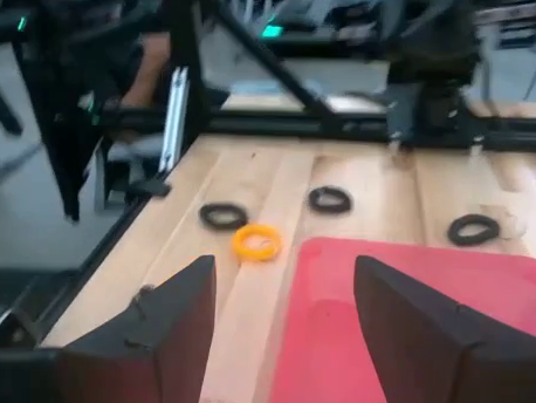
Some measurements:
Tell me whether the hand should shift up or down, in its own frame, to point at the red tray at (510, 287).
Down.
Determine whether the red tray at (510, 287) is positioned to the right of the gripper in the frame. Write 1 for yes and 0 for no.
1
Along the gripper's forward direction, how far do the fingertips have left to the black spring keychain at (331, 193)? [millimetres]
346 millimetres.
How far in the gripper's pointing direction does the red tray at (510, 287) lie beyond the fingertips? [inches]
6.1 inches.
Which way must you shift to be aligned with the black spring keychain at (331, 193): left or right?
Right.
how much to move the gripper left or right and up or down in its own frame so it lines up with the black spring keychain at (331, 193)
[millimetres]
88 millimetres right, 93 millimetres down.
